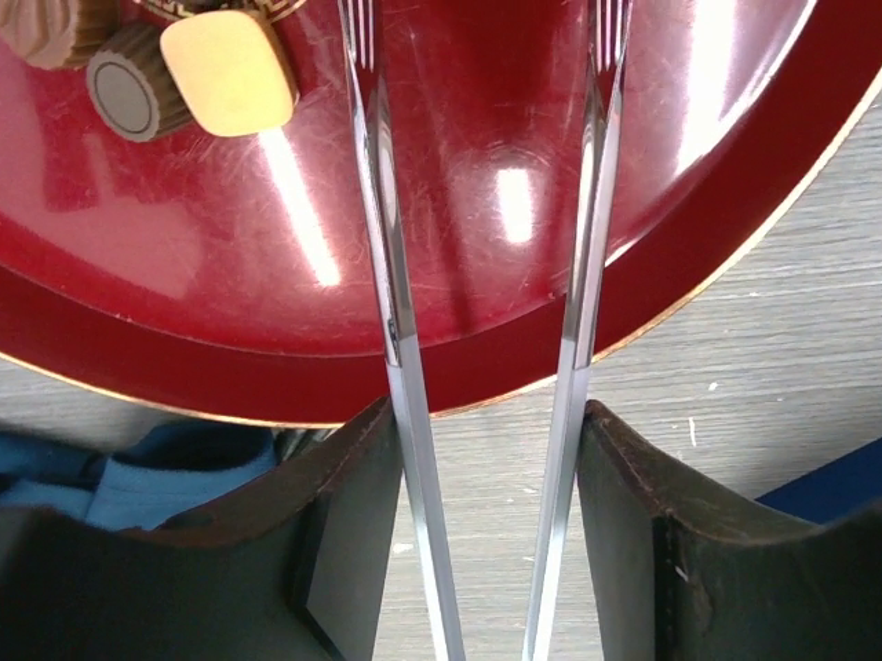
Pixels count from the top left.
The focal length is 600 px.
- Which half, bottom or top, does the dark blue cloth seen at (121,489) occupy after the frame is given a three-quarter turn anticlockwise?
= top
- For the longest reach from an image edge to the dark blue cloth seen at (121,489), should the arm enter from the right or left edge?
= right
